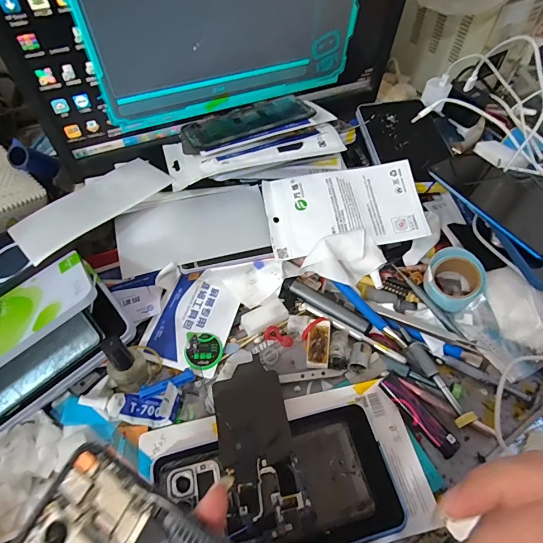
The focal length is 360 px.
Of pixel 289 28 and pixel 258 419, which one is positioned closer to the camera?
pixel 258 419

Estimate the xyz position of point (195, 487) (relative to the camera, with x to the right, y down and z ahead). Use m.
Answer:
(-0.061, 0.174, 0.290)

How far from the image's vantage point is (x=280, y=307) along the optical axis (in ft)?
1.252

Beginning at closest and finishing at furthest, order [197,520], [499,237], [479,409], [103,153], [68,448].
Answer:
[197,520] → [68,448] → [479,409] → [499,237] → [103,153]

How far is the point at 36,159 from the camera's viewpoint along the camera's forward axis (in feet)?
1.416

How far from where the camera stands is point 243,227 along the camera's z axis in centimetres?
41.1

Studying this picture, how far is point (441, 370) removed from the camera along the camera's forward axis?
1.192 ft

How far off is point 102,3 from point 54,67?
7.6 centimetres

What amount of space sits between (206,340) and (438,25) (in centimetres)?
61.8

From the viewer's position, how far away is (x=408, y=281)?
408 mm

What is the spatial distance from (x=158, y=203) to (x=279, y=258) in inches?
6.12

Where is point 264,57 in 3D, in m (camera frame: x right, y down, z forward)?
(-0.009, -0.260, 0.440)

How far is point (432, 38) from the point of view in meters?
0.606

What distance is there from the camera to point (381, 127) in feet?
1.722

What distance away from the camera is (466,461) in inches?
12.37

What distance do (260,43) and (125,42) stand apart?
0.152 m

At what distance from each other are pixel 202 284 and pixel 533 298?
34.0 cm

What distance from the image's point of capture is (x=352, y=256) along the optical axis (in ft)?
1.300

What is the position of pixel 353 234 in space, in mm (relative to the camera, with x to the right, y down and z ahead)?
(90, -41, 396)

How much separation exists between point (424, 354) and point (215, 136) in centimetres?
33.2

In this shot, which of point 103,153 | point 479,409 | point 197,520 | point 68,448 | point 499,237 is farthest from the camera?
point 103,153

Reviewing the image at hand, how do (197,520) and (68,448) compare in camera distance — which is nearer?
(197,520)
